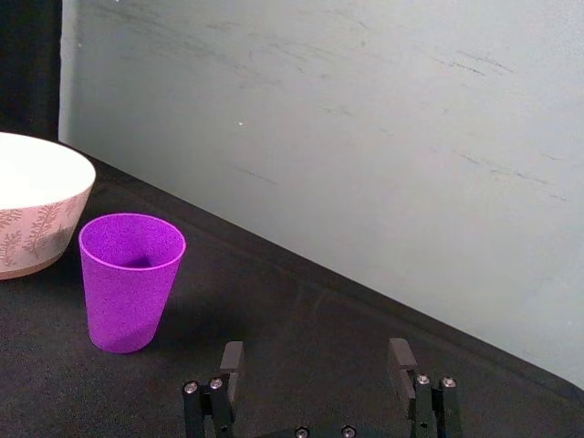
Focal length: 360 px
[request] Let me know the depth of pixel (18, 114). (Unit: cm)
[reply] 77.1 centimetres
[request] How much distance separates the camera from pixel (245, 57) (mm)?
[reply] 675 millimetres
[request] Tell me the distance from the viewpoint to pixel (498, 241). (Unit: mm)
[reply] 645 millimetres
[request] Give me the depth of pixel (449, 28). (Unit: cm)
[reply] 56.1 centimetres
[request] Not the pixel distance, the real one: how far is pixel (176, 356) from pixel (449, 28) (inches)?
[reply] 23.6 inches
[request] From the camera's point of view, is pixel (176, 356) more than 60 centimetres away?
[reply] no
